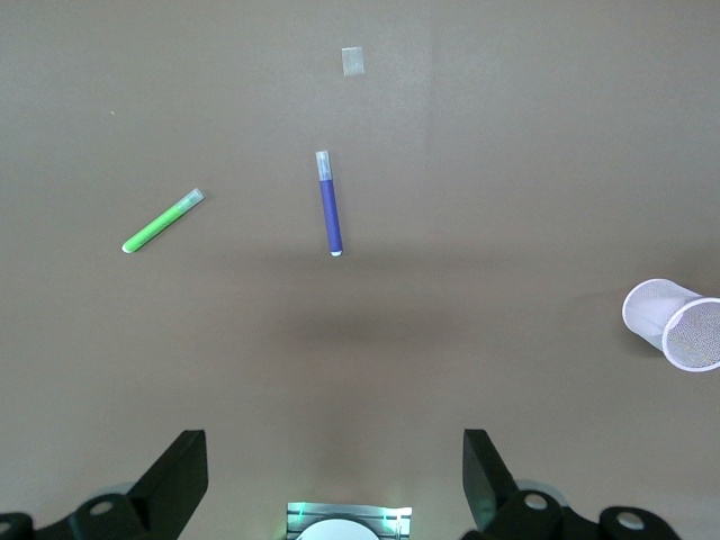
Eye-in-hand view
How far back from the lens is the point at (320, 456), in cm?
65.8 cm

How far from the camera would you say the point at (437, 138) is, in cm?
52.3 cm

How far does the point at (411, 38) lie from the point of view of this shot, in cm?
49.3 cm

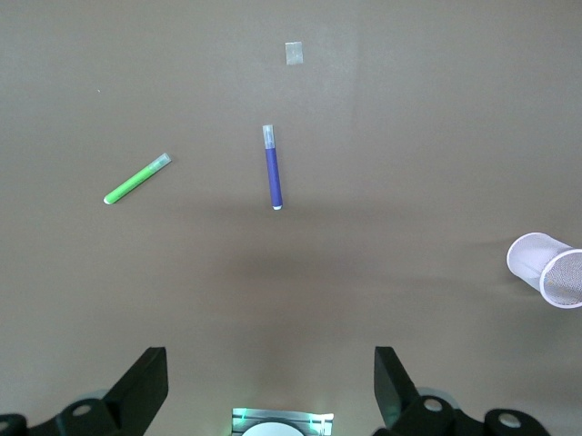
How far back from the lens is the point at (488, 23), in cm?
48.2 cm

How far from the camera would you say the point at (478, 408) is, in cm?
65.8 cm

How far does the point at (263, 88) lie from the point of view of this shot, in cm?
51.9 cm

